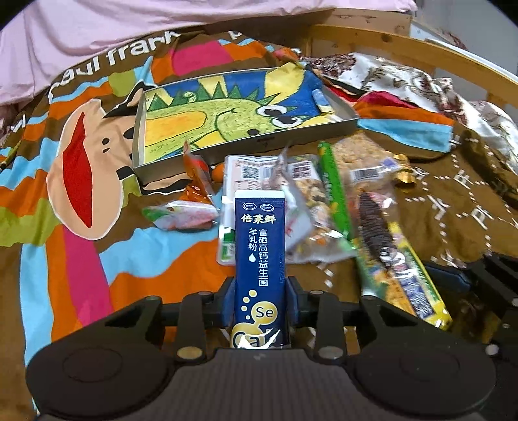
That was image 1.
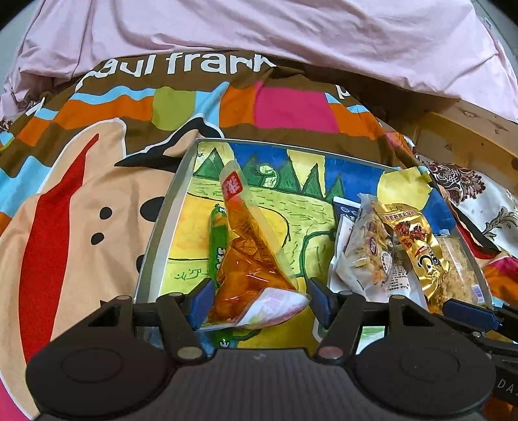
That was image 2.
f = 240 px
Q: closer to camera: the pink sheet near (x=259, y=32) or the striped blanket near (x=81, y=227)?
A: the striped blanket
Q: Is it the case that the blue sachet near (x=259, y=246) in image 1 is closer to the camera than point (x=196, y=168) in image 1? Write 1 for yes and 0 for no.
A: 1
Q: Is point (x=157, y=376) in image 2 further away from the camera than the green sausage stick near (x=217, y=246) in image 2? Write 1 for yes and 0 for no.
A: 0
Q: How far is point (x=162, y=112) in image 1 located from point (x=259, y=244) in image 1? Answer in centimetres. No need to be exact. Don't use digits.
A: forty-one centimetres
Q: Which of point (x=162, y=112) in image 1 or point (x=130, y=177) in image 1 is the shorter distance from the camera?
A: point (x=130, y=177) in image 1
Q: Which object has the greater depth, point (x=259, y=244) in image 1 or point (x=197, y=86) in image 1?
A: point (x=197, y=86) in image 1
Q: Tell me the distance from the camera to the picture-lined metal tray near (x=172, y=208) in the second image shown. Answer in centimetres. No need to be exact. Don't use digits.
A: twenty-two centimetres
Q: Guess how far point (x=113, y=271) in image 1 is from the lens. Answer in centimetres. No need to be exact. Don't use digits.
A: nineteen centimetres
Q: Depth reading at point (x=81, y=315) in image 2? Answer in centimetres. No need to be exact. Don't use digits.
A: fourteen centimetres
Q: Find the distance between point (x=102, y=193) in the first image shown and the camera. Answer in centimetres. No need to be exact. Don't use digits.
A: twenty-eight centimetres
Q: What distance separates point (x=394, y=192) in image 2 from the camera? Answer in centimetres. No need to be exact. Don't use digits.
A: thirty-two centimetres
